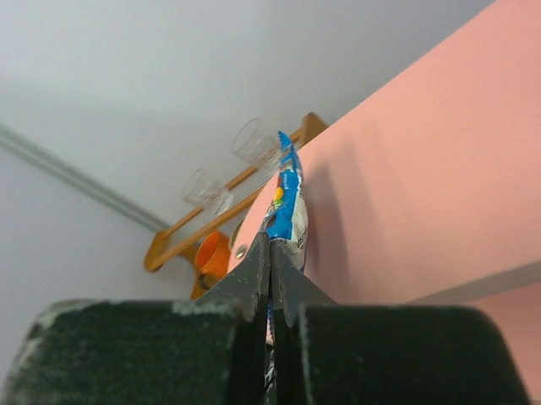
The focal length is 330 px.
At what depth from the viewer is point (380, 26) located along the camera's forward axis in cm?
45.5

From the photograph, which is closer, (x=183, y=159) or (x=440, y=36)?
(x=440, y=36)

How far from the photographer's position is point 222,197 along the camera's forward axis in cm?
57.5

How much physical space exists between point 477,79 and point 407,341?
0.670 feet

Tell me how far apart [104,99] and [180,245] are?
30.1 centimetres

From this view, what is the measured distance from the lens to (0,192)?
62.7 cm

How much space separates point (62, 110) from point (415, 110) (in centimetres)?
65.1

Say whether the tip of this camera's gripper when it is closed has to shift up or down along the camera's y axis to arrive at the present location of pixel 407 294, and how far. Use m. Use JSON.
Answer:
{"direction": "down", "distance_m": 0.020}

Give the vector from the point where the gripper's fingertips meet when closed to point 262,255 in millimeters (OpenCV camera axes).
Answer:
(-2, -1, -28)

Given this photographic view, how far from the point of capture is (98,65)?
1.791 ft

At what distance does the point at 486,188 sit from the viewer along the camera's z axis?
0.476 feet

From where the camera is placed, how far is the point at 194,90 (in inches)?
21.94

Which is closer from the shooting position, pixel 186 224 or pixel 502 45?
pixel 502 45

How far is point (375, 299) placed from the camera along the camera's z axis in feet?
0.513

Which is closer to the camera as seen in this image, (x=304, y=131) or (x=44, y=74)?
(x=304, y=131)

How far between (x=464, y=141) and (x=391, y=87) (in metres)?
0.100

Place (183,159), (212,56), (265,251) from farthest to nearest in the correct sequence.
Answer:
(183,159) → (212,56) → (265,251)

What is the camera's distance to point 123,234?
0.757 metres

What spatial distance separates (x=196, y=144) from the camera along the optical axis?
64.0 centimetres

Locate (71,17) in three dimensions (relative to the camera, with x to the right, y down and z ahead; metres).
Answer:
(-0.305, -0.285, 0.494)

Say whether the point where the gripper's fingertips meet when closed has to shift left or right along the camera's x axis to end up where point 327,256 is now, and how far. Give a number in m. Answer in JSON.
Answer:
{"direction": "right", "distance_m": 0.034}

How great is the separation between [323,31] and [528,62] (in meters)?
0.353

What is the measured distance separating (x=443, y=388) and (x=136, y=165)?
74.2cm

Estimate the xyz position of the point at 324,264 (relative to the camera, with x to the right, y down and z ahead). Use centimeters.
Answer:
(3.0, 3.5, 19.7)

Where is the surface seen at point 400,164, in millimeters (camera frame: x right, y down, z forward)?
(75, -24, 195)

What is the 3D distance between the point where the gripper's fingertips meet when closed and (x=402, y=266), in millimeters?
63

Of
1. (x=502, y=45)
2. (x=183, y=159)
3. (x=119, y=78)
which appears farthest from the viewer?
(x=183, y=159)
